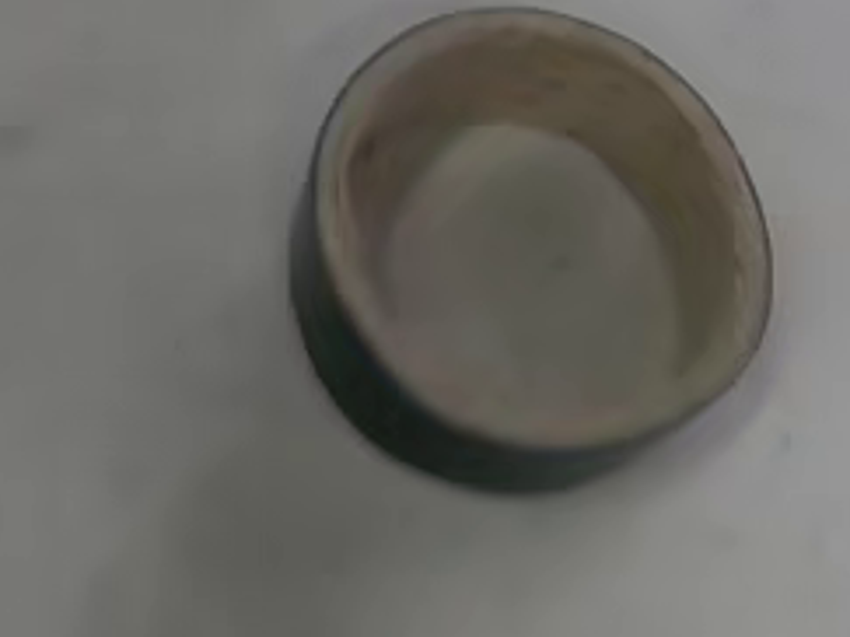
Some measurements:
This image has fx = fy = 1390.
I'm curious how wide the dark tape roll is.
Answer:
about 5.5 centimeters
